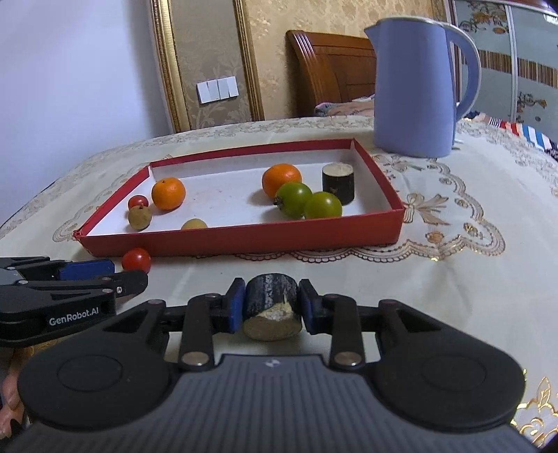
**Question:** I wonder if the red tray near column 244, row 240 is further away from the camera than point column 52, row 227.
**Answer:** No

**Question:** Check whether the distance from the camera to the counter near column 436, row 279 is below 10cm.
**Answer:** No

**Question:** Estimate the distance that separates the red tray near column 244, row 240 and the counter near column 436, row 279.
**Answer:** Roughly 153mm.

